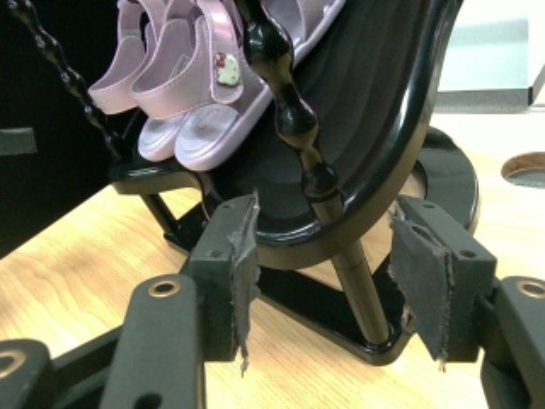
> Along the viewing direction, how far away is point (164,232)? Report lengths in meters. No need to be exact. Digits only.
0.39
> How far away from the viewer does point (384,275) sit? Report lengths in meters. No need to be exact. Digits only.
0.24
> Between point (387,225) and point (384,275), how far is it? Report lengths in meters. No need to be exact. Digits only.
0.06
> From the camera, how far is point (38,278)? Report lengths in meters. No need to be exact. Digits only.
0.44
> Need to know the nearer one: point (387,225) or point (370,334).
point (370,334)
